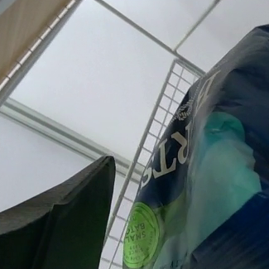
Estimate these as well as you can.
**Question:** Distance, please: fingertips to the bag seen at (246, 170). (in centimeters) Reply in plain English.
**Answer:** 8.0 centimetres from the fingertips.

